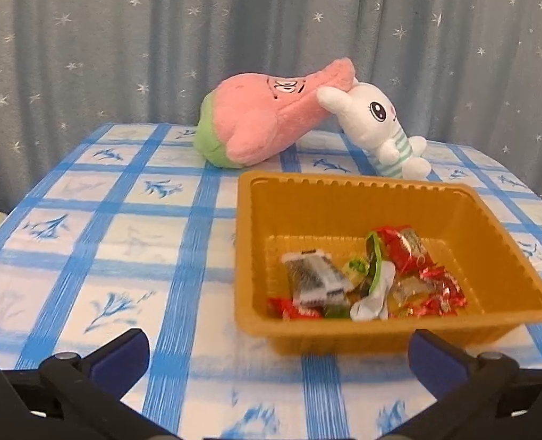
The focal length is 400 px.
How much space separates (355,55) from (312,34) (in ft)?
0.338

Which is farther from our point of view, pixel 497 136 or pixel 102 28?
pixel 497 136

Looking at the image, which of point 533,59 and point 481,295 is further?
point 533,59

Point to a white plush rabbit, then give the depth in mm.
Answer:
(378,123), 498 mm

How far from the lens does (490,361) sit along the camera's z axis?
8.6 centimetres

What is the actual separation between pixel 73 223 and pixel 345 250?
30.8cm

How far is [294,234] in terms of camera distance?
16.65 inches

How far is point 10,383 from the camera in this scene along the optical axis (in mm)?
77

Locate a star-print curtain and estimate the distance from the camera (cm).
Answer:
[131, 7], 63.4 cm

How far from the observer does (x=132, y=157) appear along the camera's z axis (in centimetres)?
58.1

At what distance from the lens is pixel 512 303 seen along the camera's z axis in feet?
1.021

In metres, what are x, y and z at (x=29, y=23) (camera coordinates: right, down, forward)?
(-0.492, -0.405, 0.625)

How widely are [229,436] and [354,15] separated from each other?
2.209 ft

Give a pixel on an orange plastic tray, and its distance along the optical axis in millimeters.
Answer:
(391, 198), 414 millimeters

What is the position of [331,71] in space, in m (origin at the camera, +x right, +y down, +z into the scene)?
(0.082, -0.205, 0.516)

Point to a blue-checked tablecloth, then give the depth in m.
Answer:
(89, 261), 0.366 m

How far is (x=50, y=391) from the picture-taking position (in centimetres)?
7.7

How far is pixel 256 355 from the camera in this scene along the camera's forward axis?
292 millimetres

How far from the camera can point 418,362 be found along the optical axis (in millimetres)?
122

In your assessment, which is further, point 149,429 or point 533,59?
point 533,59

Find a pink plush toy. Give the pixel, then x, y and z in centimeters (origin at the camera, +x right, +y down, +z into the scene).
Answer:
[269,121], at (-0.2, -12.8, 50.4)

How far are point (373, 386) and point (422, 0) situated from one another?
685 mm
